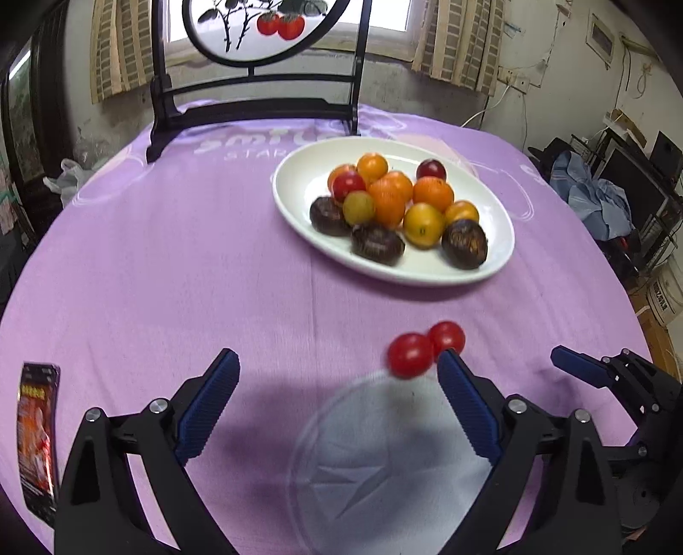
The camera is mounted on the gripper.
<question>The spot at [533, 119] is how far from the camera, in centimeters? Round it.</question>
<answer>about 82 centimeters</answer>
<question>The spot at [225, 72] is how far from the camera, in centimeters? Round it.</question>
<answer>about 70 centimeters</answer>
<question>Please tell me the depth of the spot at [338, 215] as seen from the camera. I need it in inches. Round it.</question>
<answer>about 8 inches</answer>
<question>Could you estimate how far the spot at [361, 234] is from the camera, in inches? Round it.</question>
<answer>about 8 inches</answer>
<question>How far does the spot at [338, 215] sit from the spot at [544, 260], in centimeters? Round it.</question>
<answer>about 26 centimeters</answer>
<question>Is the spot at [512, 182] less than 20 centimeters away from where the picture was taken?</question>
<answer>no</answer>
